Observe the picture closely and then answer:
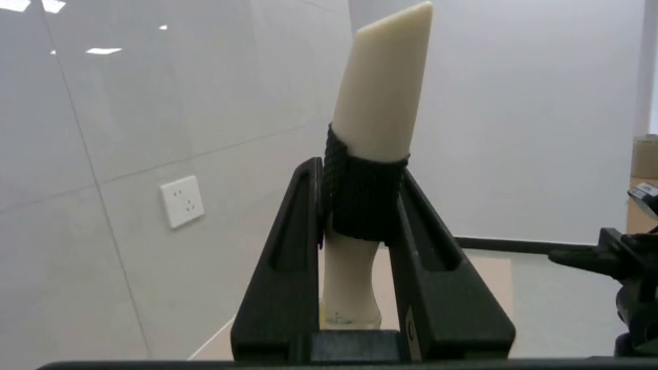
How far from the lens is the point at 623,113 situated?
1810 millimetres

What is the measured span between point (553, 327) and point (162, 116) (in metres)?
1.88

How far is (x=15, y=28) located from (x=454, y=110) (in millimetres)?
1987

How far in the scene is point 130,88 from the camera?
50.7 cm

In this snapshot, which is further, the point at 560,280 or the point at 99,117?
the point at 560,280

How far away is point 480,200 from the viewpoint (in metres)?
2.13

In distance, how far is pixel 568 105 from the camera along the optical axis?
1864 millimetres

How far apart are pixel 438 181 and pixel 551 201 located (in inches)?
25.79

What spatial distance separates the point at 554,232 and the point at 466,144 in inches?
29.68

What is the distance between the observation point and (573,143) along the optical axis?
6.269ft

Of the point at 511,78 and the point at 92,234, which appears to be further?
the point at 511,78

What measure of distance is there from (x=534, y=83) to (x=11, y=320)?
7.305ft

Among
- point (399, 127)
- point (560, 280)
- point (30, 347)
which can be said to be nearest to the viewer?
point (399, 127)

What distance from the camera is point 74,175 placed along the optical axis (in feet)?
1.46

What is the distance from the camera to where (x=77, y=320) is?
45.8 centimetres

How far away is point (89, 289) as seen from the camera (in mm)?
469

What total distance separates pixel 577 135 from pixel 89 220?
2250 millimetres

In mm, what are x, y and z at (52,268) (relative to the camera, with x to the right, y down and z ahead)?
(-353, 107, 429)

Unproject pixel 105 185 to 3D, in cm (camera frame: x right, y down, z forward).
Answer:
(-31.5, 0.0, 47.6)

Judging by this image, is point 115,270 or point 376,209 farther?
point 115,270

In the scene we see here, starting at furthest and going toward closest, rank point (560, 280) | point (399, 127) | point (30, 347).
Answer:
point (560, 280) → point (30, 347) → point (399, 127)

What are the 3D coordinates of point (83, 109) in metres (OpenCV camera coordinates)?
(-0.327, -0.100, 0.451)

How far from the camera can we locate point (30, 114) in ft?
1.33
